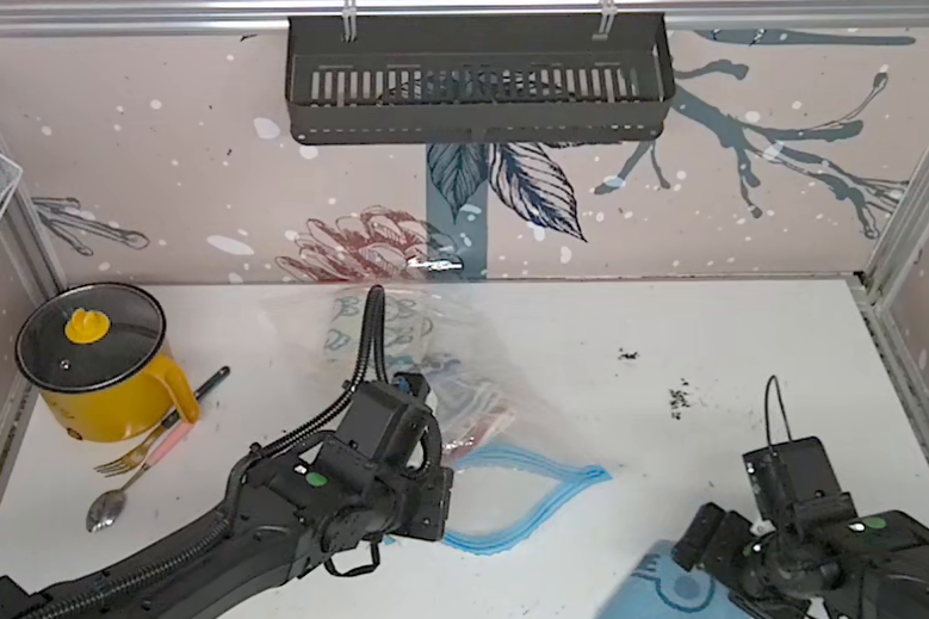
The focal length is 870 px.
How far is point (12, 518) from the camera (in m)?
1.00
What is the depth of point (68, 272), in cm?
126.2
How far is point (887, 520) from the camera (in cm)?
63.7
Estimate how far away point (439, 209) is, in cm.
118.8
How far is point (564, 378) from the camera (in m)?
1.16
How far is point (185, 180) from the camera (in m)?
1.15
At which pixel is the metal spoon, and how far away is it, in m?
(106, 508), 1.009 m
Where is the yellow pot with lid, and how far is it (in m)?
(101, 365), 0.983 m
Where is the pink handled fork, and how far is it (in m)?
(116, 489), 1.017 m
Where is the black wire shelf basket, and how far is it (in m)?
(357, 79), 0.956 m
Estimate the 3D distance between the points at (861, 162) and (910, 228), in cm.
13.3
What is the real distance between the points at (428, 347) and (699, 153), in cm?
43.1
